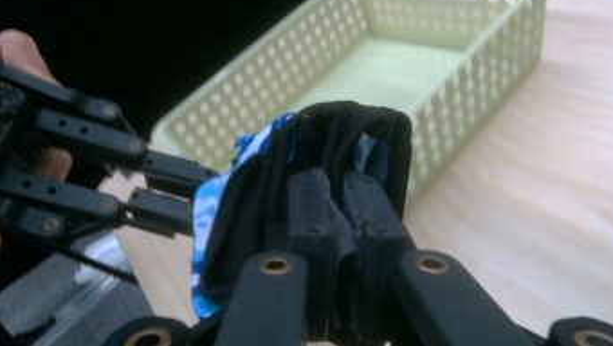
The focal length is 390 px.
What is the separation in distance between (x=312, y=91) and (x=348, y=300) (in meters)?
0.382

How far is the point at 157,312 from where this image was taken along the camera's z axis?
318 mm

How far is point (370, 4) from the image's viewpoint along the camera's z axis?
0.450 m

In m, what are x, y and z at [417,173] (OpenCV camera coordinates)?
(0.078, 0.001, 0.281)

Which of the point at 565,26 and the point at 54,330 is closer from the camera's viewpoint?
the point at 565,26

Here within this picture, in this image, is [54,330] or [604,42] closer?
[604,42]

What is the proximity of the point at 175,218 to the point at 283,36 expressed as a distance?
0.280 meters

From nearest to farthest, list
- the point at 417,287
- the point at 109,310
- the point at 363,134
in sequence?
the point at 417,287 → the point at 363,134 → the point at 109,310

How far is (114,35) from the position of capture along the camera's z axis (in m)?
0.590

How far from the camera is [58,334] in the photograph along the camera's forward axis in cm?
121.8

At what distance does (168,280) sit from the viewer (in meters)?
0.337

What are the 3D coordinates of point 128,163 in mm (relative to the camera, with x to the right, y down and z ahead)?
(-86, -5, 185)

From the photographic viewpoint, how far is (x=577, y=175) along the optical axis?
264mm

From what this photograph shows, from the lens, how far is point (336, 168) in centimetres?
9.9

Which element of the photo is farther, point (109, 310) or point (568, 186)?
point (109, 310)

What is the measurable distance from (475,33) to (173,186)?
0.323 meters

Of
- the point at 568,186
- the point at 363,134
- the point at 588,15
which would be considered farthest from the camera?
the point at 588,15

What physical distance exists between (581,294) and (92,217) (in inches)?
9.97

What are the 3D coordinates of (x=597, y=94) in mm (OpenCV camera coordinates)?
(218, -59, 299)

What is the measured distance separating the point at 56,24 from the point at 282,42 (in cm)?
36.5

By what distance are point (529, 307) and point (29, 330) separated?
61.74 inches

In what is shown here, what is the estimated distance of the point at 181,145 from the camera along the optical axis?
36.8 centimetres

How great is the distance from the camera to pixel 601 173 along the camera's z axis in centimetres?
25.9
